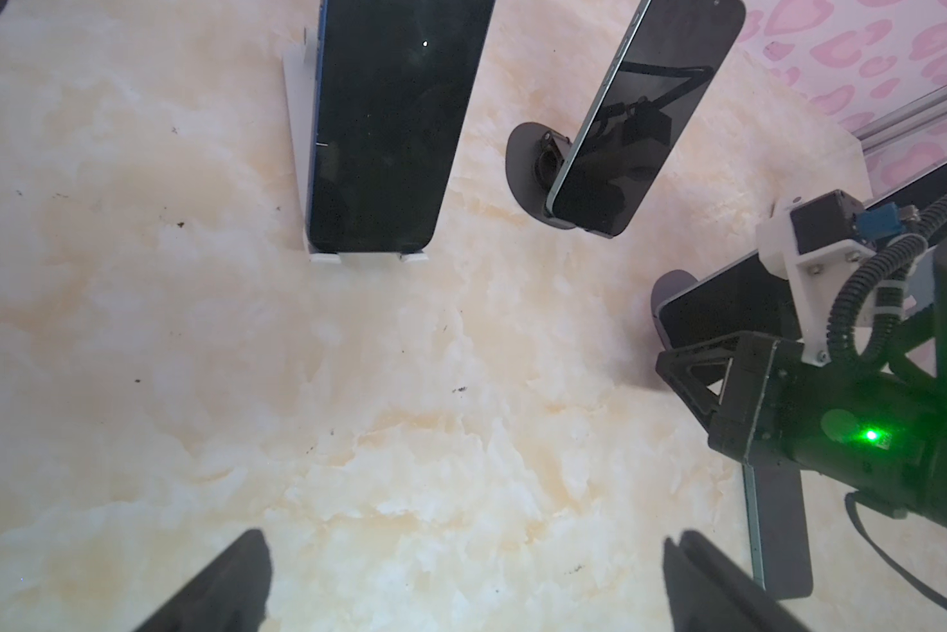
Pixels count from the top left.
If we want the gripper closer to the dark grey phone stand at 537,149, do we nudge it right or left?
right

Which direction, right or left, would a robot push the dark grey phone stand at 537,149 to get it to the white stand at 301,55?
left

